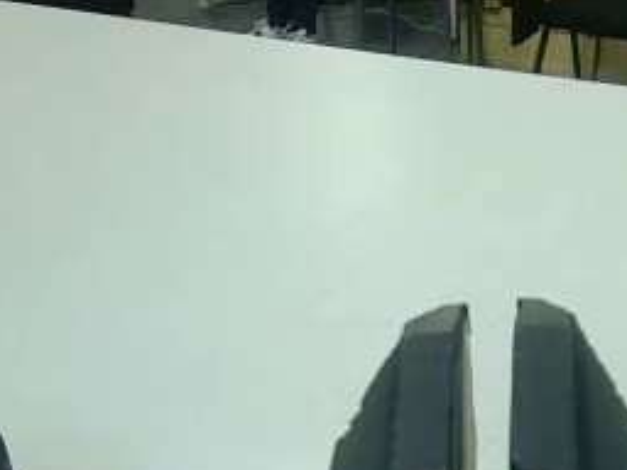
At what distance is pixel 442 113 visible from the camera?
1.788 ft

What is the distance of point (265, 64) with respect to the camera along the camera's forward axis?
68.5 centimetres

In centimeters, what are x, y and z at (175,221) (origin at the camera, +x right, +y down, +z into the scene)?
(-7.3, -0.6, 42.9)

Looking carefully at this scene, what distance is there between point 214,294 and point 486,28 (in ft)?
8.356

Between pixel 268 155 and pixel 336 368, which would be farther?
pixel 268 155

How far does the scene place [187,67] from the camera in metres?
0.699

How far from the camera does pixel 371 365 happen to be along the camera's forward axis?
292mm

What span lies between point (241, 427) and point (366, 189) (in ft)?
0.671

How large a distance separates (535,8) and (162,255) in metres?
2.226

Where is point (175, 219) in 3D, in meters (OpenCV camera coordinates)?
(-0.073, -0.007, 0.432)

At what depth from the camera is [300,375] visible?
29.4cm

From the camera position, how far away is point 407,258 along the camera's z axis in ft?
1.201

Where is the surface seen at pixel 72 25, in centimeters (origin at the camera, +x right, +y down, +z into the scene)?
(-23.6, -20.7, 86.2)

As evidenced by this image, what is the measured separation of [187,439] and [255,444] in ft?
0.082

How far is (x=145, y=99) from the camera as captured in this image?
62.5 centimetres

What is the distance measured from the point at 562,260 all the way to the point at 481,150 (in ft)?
0.491

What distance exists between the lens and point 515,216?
393 millimetres

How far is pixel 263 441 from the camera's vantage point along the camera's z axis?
0.263 metres

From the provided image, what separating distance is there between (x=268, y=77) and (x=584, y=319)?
0.415 meters
